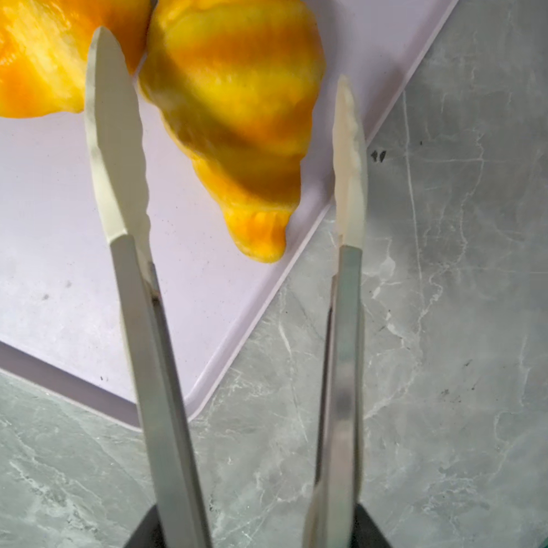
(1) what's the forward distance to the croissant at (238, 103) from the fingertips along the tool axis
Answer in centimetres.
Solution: roughly 10.8 centimetres
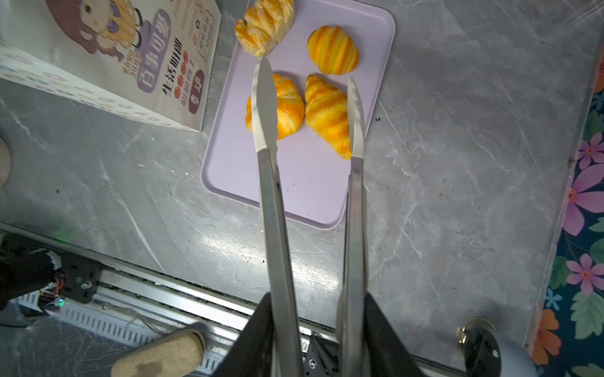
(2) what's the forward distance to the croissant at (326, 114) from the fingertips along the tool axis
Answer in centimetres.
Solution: roughly 28.6 centimetres
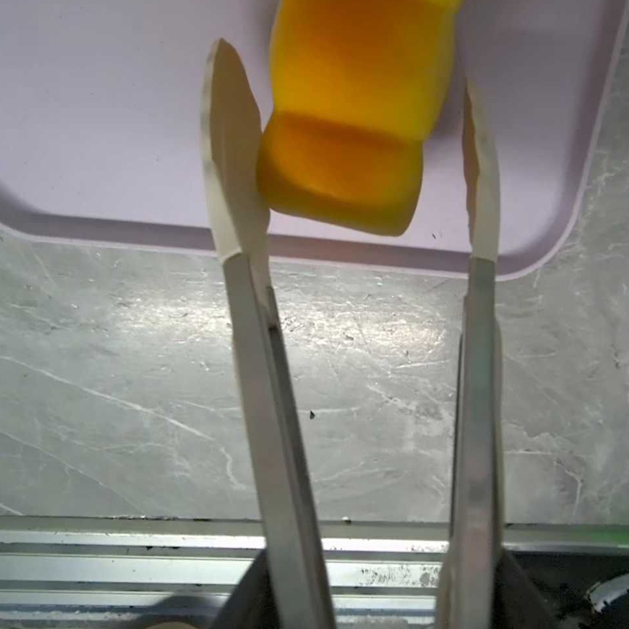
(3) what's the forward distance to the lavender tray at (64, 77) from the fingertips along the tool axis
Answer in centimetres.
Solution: roughly 14.0 centimetres
